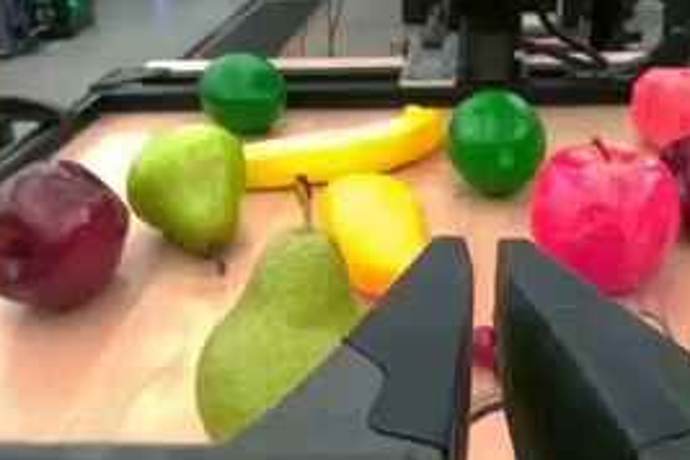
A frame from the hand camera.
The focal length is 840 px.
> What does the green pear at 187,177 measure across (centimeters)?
About 7.0 centimeters.
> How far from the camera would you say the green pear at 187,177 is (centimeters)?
About 50.1 centimeters.
